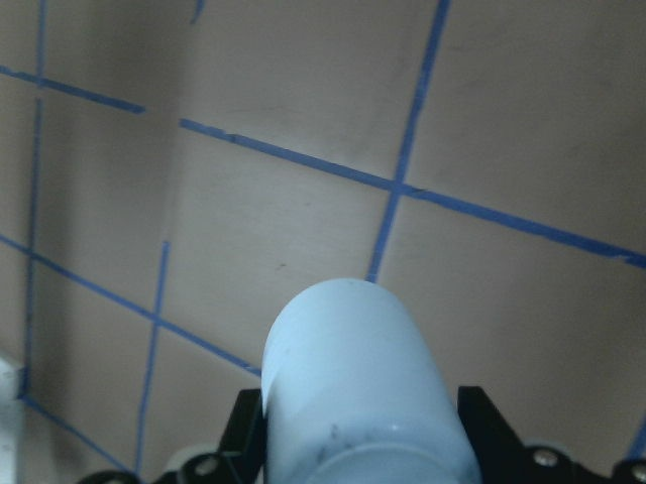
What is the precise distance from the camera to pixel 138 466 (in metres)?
0.631

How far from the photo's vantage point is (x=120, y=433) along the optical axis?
0.637 meters

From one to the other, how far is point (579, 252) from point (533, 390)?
0.121 metres

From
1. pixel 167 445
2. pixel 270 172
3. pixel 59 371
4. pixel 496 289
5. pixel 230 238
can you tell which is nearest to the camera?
pixel 496 289

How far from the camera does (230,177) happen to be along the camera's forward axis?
48.8 cm

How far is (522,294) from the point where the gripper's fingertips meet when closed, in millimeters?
265

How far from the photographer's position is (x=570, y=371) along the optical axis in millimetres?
372

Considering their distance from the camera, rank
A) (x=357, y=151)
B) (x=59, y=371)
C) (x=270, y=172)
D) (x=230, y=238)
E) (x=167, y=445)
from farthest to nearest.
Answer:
1. (x=59, y=371)
2. (x=167, y=445)
3. (x=230, y=238)
4. (x=270, y=172)
5. (x=357, y=151)

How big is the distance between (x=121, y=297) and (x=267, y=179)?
270 mm

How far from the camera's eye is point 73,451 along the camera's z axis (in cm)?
69.7

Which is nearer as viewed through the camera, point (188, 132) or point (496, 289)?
point (496, 289)

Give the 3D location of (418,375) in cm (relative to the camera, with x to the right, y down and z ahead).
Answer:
(2.8, 3.9, 13.8)

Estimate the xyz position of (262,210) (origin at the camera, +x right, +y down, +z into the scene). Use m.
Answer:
(-0.062, -0.034, 0.476)

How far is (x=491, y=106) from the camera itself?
36.7 cm

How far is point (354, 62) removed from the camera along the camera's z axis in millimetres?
408

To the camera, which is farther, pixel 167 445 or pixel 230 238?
pixel 167 445

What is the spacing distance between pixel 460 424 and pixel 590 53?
0.312 metres

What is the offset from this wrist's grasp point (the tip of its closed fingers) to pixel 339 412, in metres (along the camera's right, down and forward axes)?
(-0.008, -0.014, -0.039)

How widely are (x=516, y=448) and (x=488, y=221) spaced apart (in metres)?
0.289

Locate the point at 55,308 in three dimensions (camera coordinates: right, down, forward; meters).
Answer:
(-0.378, 0.091, 0.657)

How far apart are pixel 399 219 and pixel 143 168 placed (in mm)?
309

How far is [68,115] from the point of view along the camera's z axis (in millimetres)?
583

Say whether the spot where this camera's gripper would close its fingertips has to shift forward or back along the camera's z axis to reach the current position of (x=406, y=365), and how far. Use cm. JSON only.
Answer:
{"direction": "back", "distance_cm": 2.0}

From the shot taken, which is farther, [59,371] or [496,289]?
[59,371]

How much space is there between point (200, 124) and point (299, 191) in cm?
13.6

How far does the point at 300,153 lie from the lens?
446 millimetres

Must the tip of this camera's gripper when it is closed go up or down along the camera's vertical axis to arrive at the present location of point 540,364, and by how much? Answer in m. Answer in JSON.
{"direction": "down", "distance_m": 0.041}
